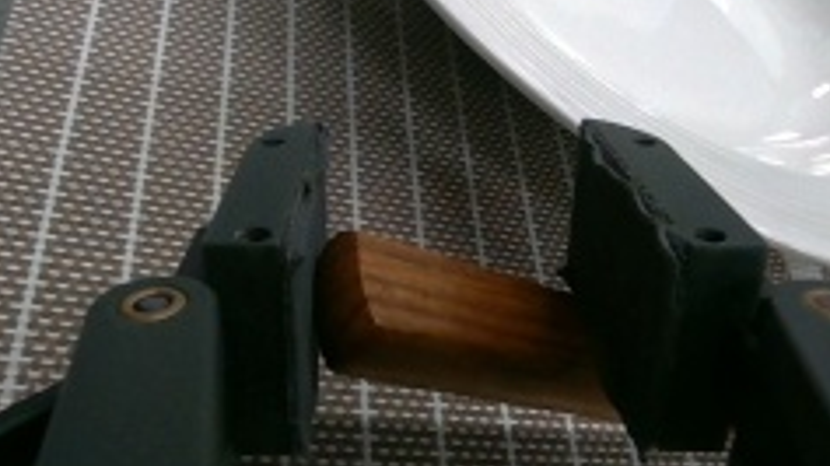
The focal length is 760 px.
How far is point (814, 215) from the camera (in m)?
0.141
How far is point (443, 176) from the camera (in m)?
0.154
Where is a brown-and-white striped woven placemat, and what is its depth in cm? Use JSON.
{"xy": [218, 15], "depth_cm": 15.4}
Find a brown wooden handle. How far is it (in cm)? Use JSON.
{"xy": [443, 327], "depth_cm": 9.1}
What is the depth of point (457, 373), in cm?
9.3
